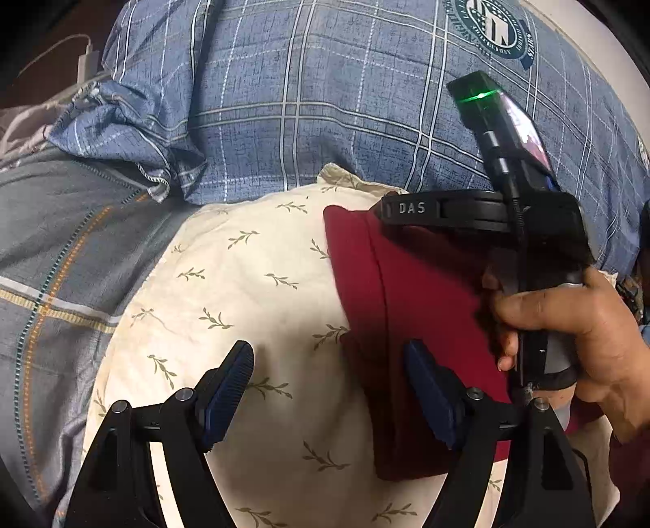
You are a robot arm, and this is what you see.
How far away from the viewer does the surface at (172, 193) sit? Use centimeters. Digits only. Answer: 24.0
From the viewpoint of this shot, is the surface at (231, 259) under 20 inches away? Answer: yes
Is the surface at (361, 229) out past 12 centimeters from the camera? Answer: yes
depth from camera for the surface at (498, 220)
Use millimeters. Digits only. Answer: 94
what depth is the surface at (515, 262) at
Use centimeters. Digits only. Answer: 9.4
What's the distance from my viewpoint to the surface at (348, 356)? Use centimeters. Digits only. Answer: 14.6
